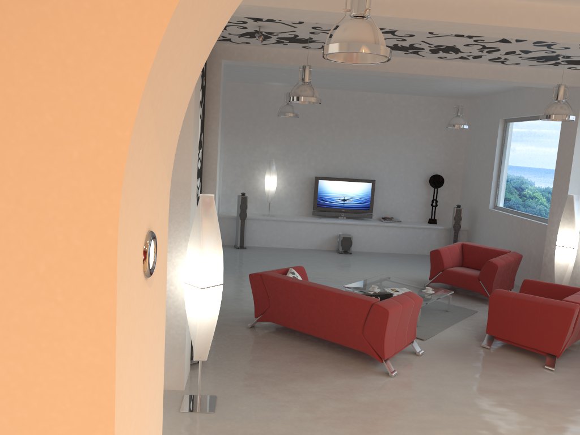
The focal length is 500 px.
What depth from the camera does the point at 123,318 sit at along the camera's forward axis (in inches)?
35.7

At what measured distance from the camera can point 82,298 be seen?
2.79 feet

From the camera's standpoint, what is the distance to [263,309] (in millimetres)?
5878

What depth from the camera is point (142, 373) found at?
43.5 inches

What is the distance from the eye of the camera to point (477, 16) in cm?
416

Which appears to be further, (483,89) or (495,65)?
(483,89)

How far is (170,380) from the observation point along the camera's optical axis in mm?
4438

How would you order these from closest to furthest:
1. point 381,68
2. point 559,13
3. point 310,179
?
point 559,13 < point 381,68 < point 310,179

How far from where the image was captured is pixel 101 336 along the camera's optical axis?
2.83 ft

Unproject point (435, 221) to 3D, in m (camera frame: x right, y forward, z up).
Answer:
(3.31, 11.45, -0.10)

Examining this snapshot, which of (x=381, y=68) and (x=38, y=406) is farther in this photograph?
(x=381, y=68)

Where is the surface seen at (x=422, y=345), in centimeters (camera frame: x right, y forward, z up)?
(154, 587, -149)

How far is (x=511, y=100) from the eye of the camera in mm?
9555

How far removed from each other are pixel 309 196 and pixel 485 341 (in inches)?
241

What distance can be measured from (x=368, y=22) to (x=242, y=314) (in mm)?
4627

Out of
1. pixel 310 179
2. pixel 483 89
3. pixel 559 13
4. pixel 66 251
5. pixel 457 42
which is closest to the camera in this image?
pixel 66 251

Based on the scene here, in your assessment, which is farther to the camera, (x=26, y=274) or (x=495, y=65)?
(x=495, y=65)

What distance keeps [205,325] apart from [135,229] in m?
3.24

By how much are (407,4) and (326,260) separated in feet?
21.1

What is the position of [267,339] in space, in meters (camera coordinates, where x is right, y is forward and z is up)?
(-0.26, 5.75, -1.40)

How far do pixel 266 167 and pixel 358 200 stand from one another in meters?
2.19

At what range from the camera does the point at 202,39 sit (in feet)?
3.63

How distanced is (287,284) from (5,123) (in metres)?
4.85
